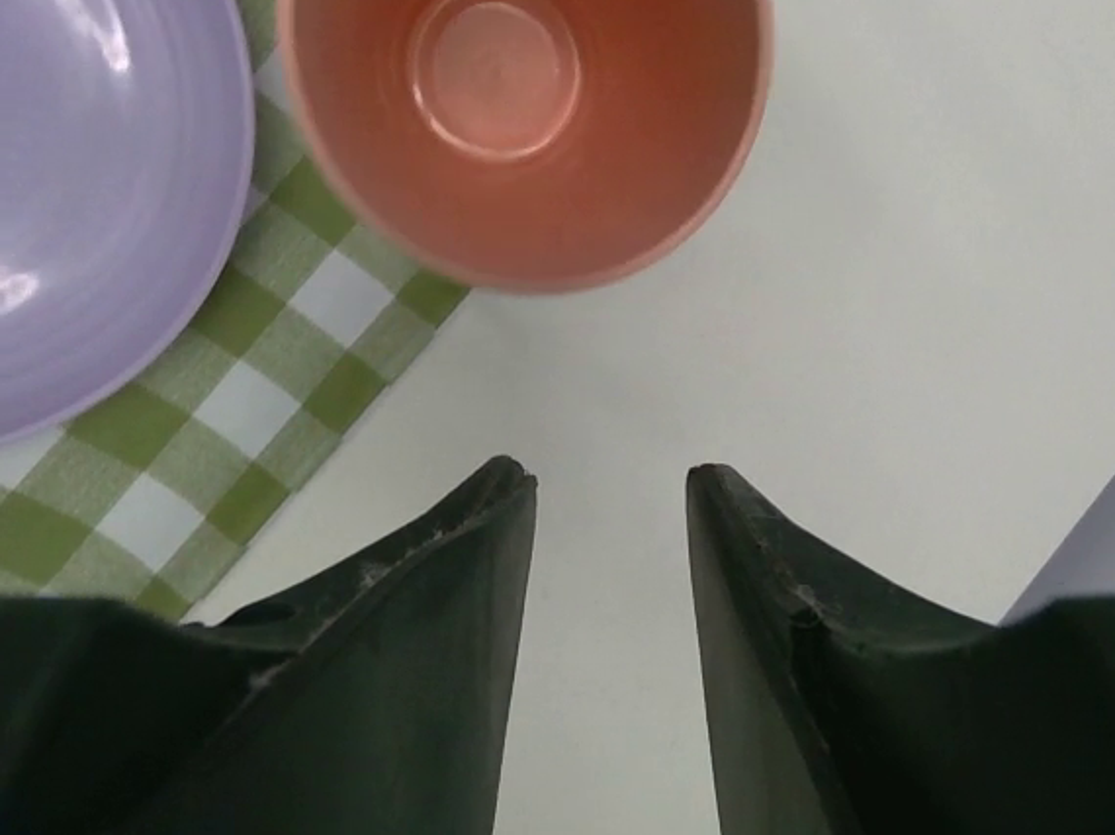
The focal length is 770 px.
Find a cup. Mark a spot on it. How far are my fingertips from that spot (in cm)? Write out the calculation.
Where the fingertips would meet: at (608, 471), depth ~ 14.9 cm
Cup: at (519, 88), depth ~ 25.3 cm
Forward = object depth - fingertip depth = 25.3 - 14.9 = 10.4 cm
Right of the fingertips ~ -3.1 cm
Down from the fingertips ~ -11.3 cm
Straight-line distance = sqrt(forward**2 + right**2 + down**2) = sqrt(10.4**2 + (-3.1)**2 + (-11.3)**2) = 15.7 cm
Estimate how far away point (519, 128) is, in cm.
25.6
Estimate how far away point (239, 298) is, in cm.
24.4
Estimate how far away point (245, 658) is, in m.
0.043
